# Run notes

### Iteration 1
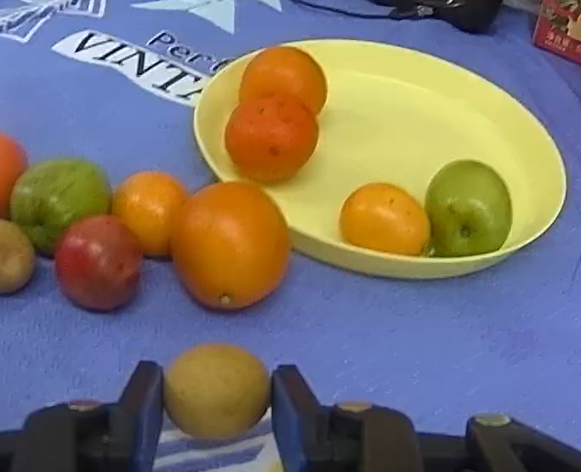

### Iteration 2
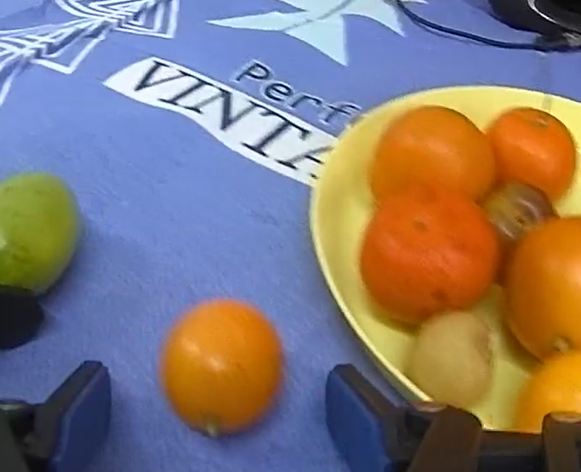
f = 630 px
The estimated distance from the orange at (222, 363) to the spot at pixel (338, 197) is 0.09 metres.
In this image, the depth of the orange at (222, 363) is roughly 0.14 metres.
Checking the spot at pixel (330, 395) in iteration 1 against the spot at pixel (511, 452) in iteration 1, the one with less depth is the spot at pixel (511, 452) in iteration 1.
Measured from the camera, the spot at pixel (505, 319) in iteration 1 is 0.24 metres away.
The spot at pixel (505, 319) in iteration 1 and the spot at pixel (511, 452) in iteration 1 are 0.16 metres apart.
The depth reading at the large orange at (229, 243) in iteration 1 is 0.20 metres.
